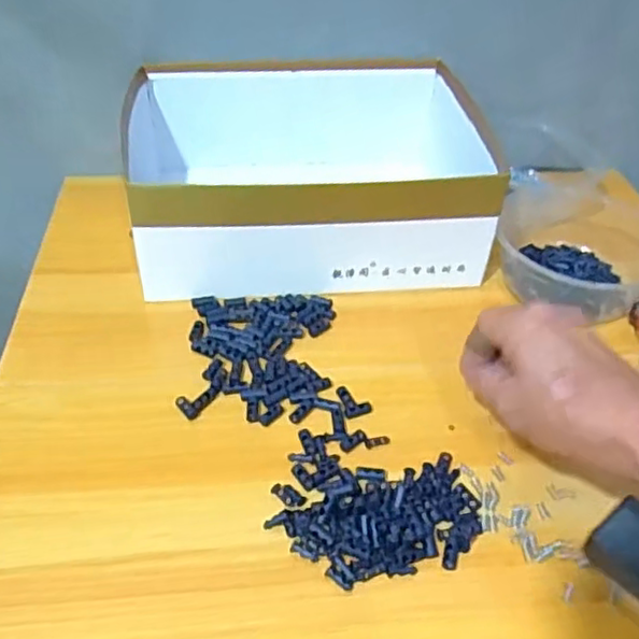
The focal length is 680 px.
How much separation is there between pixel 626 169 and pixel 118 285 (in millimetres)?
564

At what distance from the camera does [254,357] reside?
19.95 inches

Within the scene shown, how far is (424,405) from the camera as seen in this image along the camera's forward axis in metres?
0.48

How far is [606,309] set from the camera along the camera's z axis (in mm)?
563

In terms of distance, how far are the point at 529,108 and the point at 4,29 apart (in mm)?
507

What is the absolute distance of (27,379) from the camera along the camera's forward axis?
0.49 meters

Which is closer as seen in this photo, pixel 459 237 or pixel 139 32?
pixel 459 237

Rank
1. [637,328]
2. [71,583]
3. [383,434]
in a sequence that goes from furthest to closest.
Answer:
[637,328] > [383,434] > [71,583]

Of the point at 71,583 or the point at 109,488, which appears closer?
the point at 71,583

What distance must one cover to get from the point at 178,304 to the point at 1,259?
1.013ft

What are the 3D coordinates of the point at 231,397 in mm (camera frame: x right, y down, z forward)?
(-61, 54, 477)

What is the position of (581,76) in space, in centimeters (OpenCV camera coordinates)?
(26.6, -24.6, 69.5)

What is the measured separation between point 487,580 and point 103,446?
0.826 feet

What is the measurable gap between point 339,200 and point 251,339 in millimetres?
128

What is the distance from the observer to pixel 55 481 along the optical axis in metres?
0.42

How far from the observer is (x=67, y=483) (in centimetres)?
42.3

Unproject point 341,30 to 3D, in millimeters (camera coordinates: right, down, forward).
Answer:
(21, -276, 653)

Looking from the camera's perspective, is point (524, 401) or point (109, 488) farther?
point (109, 488)

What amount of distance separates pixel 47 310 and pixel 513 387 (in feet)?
1.18

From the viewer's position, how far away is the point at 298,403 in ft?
1.56

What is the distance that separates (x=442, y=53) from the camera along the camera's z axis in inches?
25.97

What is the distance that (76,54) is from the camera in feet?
2.07

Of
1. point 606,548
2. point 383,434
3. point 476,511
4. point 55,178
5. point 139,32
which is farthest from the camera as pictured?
point 55,178
